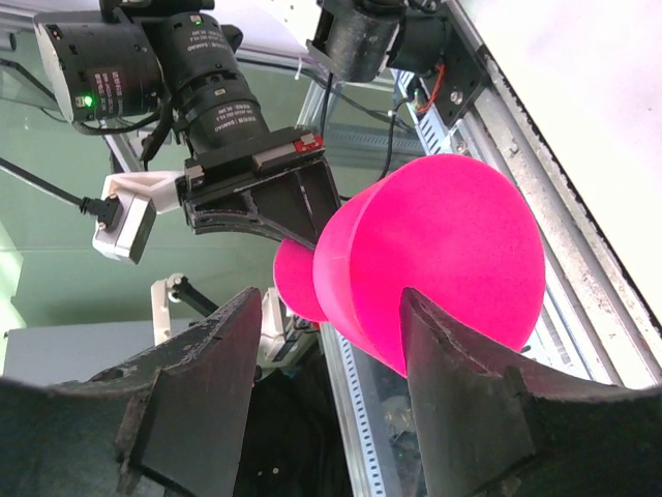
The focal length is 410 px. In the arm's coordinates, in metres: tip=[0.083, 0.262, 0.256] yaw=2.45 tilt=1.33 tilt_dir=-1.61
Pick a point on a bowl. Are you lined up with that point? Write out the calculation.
Bowl: pixel (445, 260)
Going straight down, the gripper lands at: (333, 293)
Gap right in the image ≈ 0.005 m
Gap up in the image ≈ 0.012 m
Image right, in the arm's axes = (cos(yaw), sin(yaw)) = (cos(2.45), sin(2.45)) = (-0.770, 0.638)
Image up, in the arm's axes = (-sin(yaw), cos(yaw)) = (-0.638, -0.770)
Move = gap right × image right + gap up × image up = 0.005 × (-0.770, 0.638) + 0.012 × (-0.638, -0.770) = (-0.012, -0.006) m
Goal = tip + move = (0.083, 0.262) + (-0.012, -0.006) = (0.071, 0.256) m
Distance to move = √((-0.012)² + (-0.006)²) = 0.013 m
Lined up (within 0.02 m)? 0.013 < 0.02, so yes
